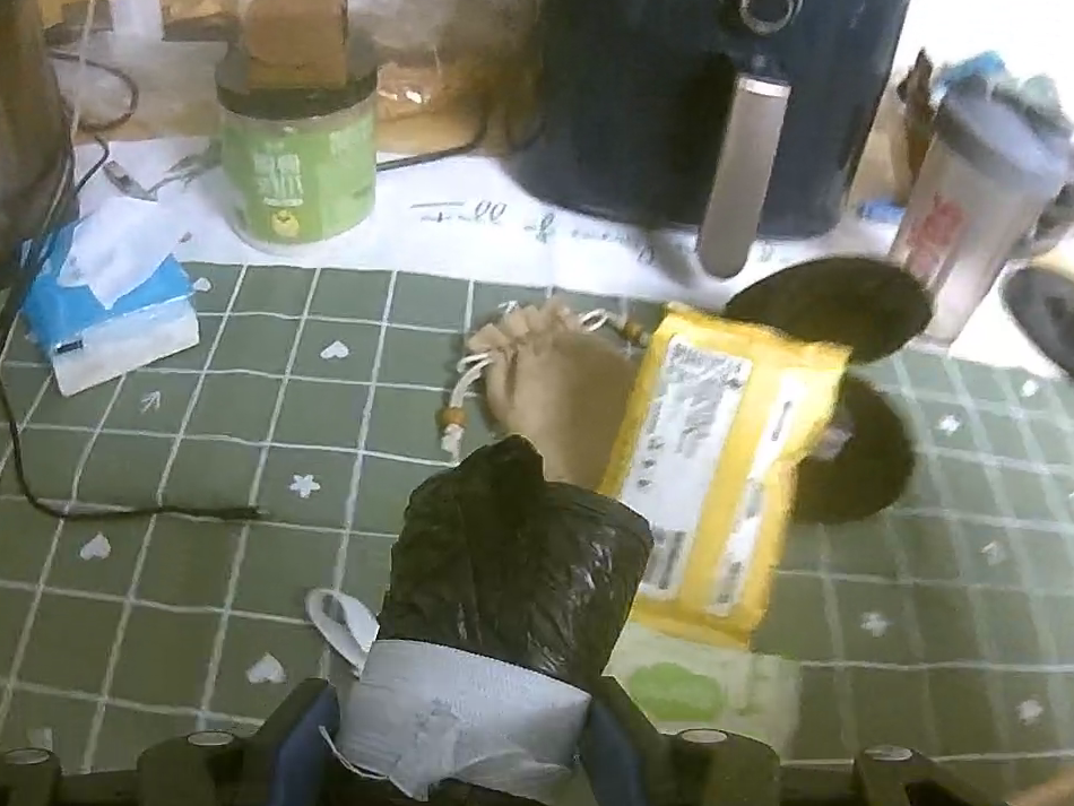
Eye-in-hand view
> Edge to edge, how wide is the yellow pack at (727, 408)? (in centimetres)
8.0cm
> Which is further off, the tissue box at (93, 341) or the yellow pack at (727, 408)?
The tissue box lies farther out.
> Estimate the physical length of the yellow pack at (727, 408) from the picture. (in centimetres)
Probably 14.0cm.
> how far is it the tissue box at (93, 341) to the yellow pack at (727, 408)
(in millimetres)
I get 325mm.
